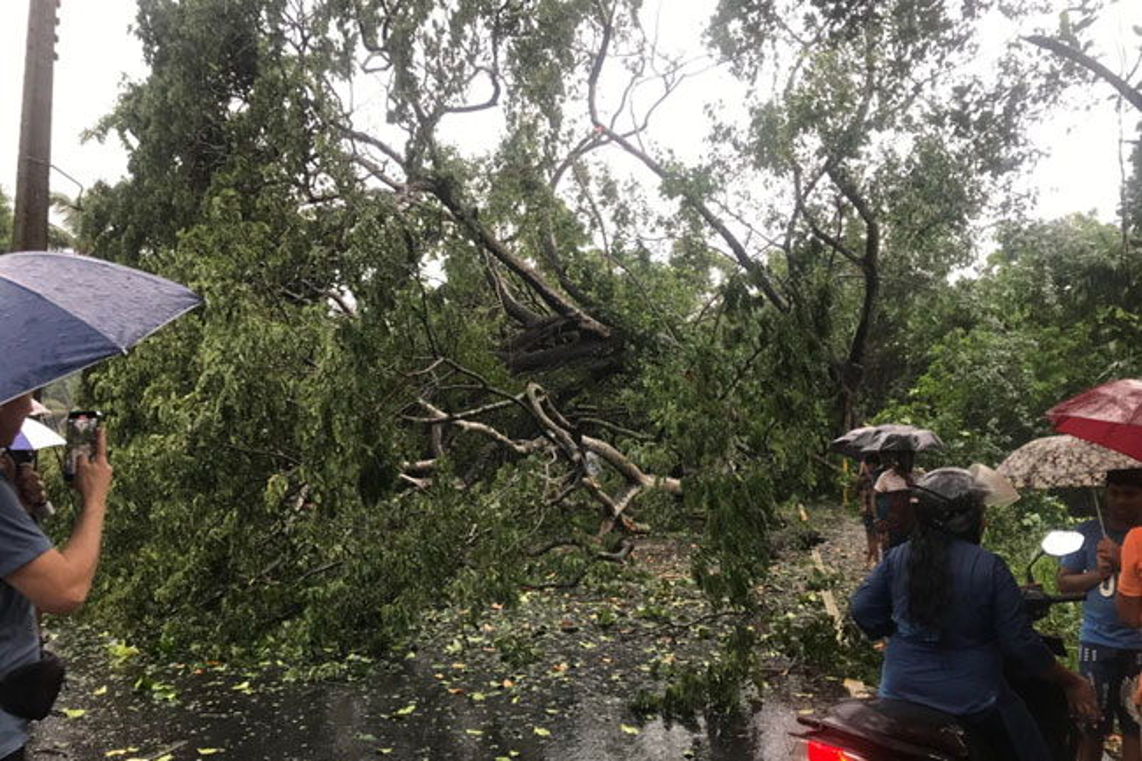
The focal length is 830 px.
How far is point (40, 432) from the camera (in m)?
4.871
